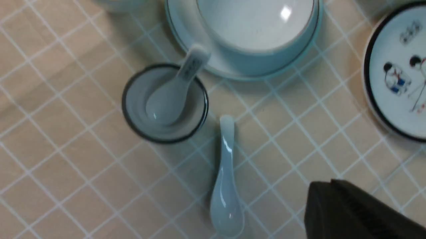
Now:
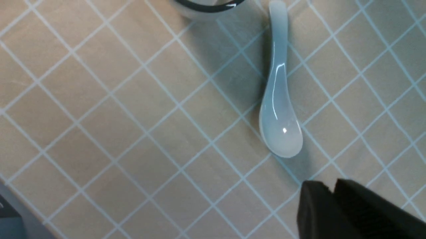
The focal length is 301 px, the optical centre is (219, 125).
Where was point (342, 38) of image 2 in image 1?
[279, 141]
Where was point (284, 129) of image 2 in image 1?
[230, 215]
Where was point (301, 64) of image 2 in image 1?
[246, 160]
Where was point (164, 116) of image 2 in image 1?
[134, 200]
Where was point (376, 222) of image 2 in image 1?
on the gripper
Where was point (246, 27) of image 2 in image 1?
[203, 131]
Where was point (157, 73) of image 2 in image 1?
[129, 166]
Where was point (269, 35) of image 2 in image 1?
[221, 137]
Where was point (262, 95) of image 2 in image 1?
[214, 183]
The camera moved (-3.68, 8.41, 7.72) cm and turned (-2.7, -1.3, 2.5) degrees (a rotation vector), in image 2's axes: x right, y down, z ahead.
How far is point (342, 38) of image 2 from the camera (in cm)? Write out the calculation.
Match in image 1: (279, 141)
Lens distortion: small
Corrected for the turn = (279, 141) rotated by (2.7, 1.3, -2.5) degrees = (286, 124)
Parallax in y = 124 − 38 = 86 px
Pixels from centre = 124 − 125 = -1 px
Depth = (focal length × move down − pixels from centre × move ahead) / parallax = (301 × 8.41 − (-1) × 7.72) / 86 = (2531.41 − (-7.72)) / 86 = 2539.13 / 86 = 29.5 cm
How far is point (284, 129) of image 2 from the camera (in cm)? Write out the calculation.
Match in image 1: (230, 215)
Lens distortion: small
Corrected for the turn = (230, 215) rotated by (2.7, 1.3, -2.5) degrees = (240, 199)
Parallax in y = 199 − 129 = 70 px
Pixels from centre = 199 − 125 = 74 px
Depth = (focal length × move down − pixels from centre × move ahead) / parallax = (301 × 8.41 − 74 × 7.72) / 70 = (2531.41 − 571.28) / 70 = 1960.13 / 70 = 28.0 cm
